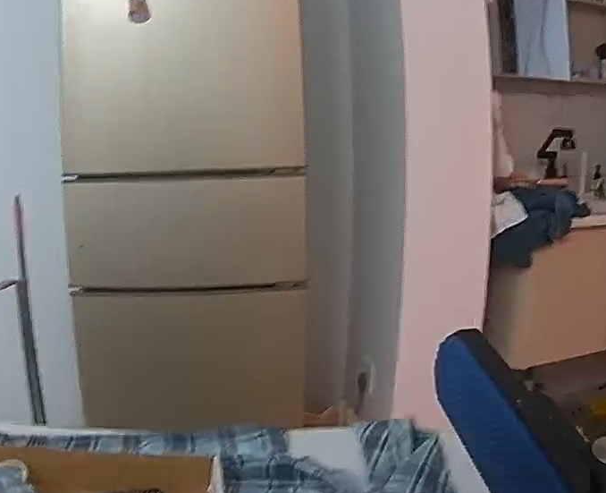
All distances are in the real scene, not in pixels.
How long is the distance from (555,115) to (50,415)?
6.707 feet

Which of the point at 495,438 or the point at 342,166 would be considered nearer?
the point at 495,438

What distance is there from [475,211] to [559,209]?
241 millimetres

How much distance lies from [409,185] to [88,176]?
2.433ft

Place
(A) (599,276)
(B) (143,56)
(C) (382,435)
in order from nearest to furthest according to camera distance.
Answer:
(C) (382,435)
(B) (143,56)
(A) (599,276)

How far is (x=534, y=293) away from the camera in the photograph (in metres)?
1.405

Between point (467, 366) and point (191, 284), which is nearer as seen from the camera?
point (467, 366)

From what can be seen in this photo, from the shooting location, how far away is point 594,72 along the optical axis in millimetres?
1808

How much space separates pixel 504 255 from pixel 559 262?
0.173 m

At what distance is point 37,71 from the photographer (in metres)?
1.482

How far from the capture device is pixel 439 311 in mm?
1383

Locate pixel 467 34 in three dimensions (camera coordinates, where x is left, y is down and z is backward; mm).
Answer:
(-429, -508, -1261)

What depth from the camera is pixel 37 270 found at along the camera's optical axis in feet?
5.234

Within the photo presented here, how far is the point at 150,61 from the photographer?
1.069 meters

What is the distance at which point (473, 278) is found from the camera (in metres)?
1.383

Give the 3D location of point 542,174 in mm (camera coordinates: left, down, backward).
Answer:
(-857, -227, -1813)

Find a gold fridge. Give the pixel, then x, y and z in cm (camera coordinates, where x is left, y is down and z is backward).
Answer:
(182, 112), at (24.8, -27.9, -110.2)

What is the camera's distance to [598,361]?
6.694 feet
